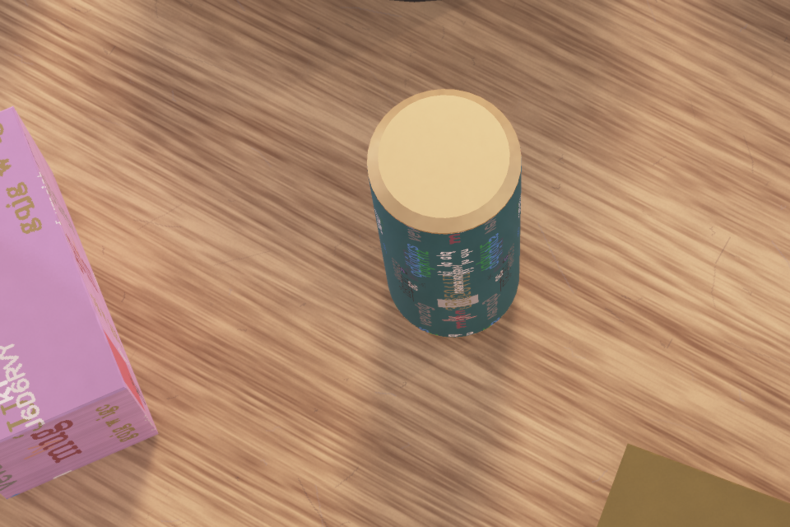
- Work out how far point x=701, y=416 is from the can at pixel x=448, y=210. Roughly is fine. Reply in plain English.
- roughly 17 cm
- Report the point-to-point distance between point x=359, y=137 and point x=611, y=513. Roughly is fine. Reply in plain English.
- Around 19 cm.
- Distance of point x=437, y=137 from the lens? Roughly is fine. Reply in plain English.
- 69 cm from the camera.
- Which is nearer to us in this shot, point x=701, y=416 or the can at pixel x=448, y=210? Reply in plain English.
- Going with the can at pixel x=448, y=210.
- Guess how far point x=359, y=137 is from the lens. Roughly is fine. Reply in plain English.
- 83 cm or so.
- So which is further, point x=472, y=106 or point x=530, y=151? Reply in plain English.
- It's point x=530, y=151.
